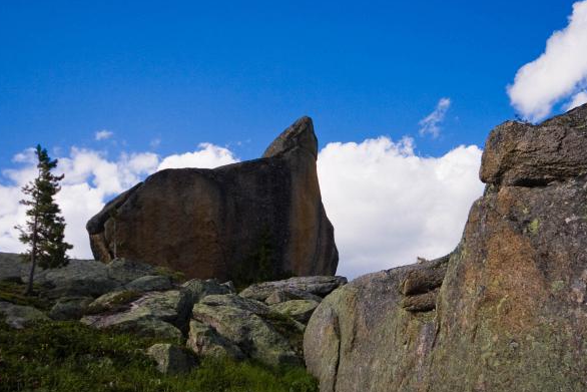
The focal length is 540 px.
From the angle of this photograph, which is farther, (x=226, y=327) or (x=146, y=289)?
(x=146, y=289)

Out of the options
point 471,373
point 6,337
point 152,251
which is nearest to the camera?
point 471,373

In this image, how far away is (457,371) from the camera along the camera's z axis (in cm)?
893

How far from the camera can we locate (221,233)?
47.7 m

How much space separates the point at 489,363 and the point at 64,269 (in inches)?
1465

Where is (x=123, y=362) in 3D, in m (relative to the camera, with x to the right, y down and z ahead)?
(-4.78, 4.70, 15.22)

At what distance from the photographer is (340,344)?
15.2 meters

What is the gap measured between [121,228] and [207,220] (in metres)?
7.17

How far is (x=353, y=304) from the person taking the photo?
15.0 meters

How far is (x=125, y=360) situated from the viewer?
50.4ft

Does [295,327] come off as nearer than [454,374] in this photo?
No

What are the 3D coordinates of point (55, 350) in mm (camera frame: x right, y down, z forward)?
(-6700, 4364, 15330)

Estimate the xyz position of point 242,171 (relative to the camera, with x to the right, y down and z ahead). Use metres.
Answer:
(-4.65, -2.19, 50.03)

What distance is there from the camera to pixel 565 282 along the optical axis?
7629 mm

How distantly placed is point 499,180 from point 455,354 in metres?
3.24

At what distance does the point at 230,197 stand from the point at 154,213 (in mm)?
6720

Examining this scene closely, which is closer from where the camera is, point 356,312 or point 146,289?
point 356,312

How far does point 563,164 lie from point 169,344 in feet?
39.6

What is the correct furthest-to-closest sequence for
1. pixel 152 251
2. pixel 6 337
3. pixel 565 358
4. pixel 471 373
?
pixel 152 251 → pixel 6 337 → pixel 471 373 → pixel 565 358

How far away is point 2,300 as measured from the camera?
27.0 m

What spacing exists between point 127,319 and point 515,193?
16.0m

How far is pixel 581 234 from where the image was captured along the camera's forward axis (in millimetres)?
7719

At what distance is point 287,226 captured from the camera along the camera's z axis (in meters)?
49.9
